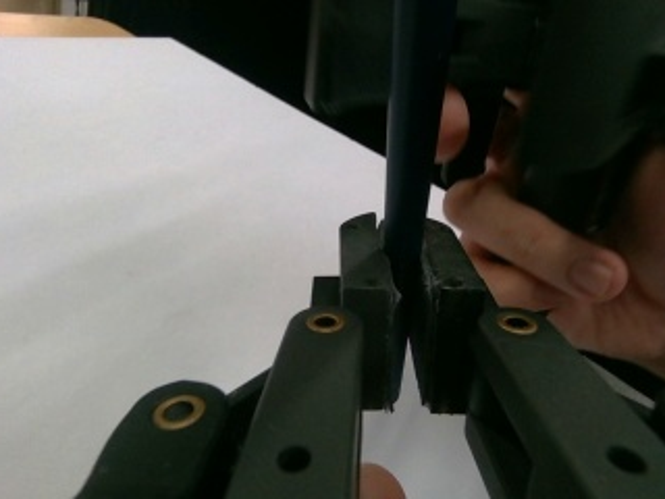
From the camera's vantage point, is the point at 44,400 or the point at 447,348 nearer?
the point at 447,348

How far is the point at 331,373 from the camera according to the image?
0.207 ft

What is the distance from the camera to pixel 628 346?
170 mm

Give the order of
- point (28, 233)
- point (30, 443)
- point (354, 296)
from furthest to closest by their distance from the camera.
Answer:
point (28, 233), point (30, 443), point (354, 296)

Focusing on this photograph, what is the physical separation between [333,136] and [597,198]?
0.350 meters

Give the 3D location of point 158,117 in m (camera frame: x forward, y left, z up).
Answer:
(0.361, 0.137, 0.104)

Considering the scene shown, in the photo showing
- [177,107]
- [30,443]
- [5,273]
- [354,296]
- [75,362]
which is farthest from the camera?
[177,107]

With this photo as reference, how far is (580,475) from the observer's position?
1.83 inches

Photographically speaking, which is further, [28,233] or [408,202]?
[28,233]

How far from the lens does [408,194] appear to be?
85 millimetres

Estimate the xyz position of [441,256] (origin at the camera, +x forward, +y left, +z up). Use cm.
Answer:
(9.1, -2.2, -0.1)

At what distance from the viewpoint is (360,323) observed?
0.074 meters

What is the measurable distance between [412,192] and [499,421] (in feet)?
0.139

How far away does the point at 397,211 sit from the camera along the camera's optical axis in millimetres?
87

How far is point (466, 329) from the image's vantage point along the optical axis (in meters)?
0.080

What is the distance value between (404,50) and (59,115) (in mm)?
317

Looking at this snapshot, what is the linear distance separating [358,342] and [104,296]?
0.175 metres

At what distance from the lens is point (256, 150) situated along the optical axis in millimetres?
378

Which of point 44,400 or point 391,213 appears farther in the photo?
point 44,400

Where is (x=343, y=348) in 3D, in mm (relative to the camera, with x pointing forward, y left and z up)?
(68, -2, -15)

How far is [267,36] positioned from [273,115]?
2.183 feet

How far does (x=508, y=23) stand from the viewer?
119 millimetres

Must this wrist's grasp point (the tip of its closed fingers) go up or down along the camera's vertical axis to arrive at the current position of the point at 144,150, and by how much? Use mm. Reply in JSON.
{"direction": "up", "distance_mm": 70}

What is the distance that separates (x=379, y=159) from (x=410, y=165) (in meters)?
0.389

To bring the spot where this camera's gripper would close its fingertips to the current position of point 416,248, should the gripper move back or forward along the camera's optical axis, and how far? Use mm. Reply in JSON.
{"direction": "back", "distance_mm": 20}

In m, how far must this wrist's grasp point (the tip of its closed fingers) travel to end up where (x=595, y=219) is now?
0.082

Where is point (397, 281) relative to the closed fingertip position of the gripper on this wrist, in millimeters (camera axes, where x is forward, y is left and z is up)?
(-17, 0, -5)
